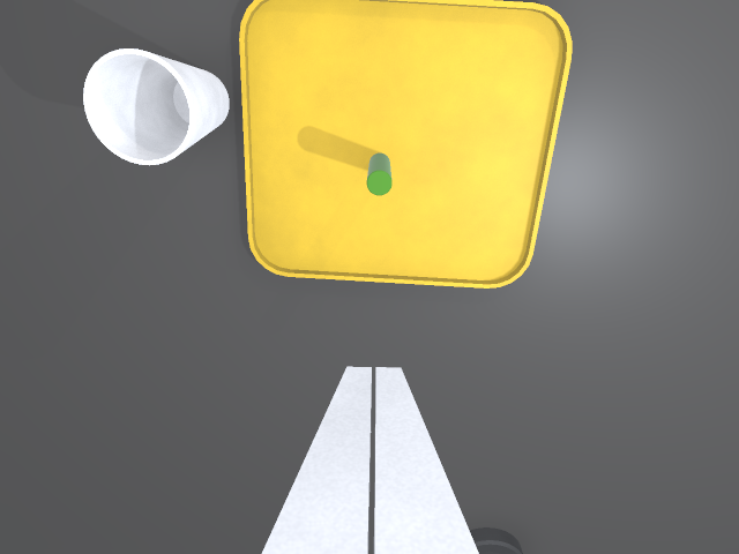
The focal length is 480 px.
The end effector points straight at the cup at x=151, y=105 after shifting 16.9 centimeters to the left and 4.5 centimeters up.
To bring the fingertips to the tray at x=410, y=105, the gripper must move 2.7 centimeters to the right, 4.2 centimeters up and 31.5 centimeters forward.
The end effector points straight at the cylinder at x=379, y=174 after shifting 0.2 centimeters to the right and 0.4 centimeters up.
